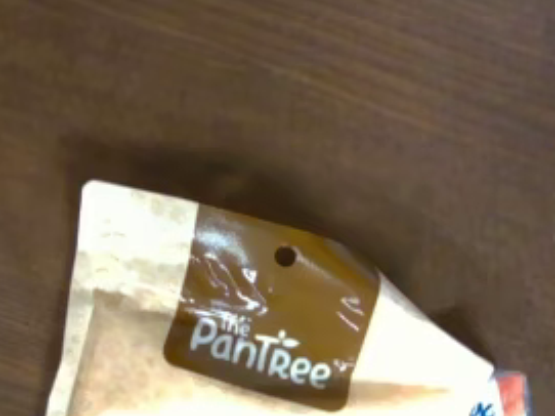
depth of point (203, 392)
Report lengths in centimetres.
24 centimetres.
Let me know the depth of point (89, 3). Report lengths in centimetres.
27 centimetres.
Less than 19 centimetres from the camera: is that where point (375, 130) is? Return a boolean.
False
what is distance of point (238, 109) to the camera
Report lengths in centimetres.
28 centimetres.
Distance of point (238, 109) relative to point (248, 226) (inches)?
2 inches.
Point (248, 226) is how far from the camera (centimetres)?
24 centimetres.
